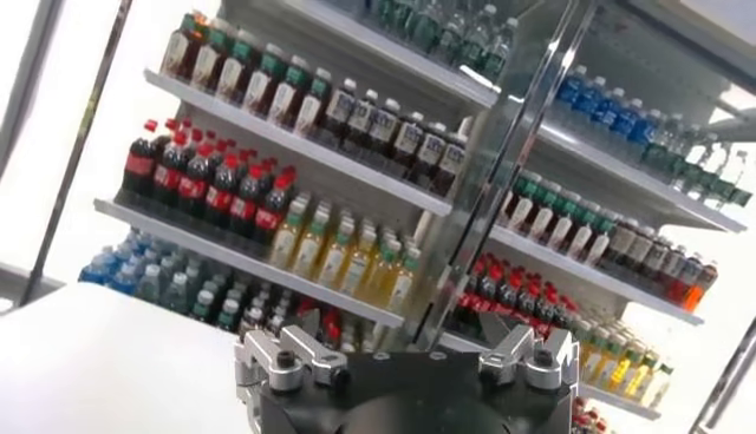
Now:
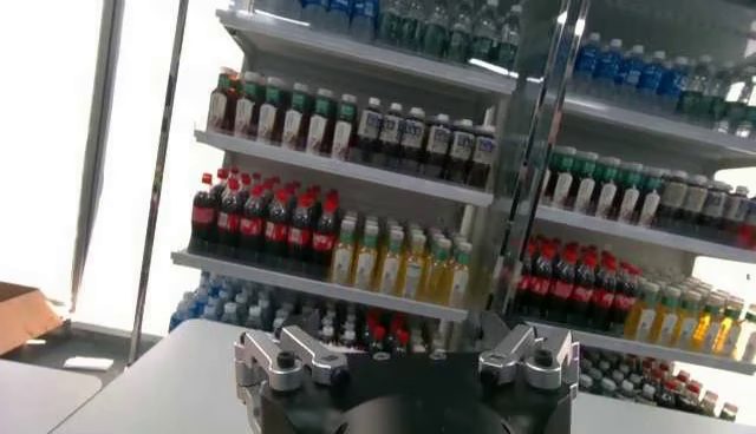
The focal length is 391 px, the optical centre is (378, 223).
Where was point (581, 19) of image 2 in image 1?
[572, 49]
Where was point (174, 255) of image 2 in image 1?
[97, 202]
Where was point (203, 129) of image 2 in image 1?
[156, 70]
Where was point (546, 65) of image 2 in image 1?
[529, 86]
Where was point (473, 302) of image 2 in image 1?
[411, 310]
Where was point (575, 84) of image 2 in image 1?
[554, 112]
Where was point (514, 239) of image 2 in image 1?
[464, 254]
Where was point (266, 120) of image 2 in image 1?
[229, 77]
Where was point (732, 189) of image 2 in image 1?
[674, 245]
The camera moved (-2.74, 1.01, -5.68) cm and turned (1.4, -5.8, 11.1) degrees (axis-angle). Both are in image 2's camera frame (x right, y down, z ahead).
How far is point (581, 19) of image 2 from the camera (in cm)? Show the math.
Match in image 1: (572, 49)
Lens distortion: small
Corrected for the turn = (572, 49) rotated by (-1.4, 5.8, -11.1) degrees = (582, 12)
Disparity in y = 12 - 19 = -7 px, too small to triangulate
Depth by eye ≈ 97.6 cm
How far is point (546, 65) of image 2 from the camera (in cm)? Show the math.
Match in image 1: (529, 86)
Lens distortion: small
Corrected for the turn = (529, 86) rotated by (-1.4, 5.8, -11.1) degrees = (545, 60)
Disparity in y = 60 - 65 = -5 px, too small to triangulate
Depth by eye ≈ 101.3 cm
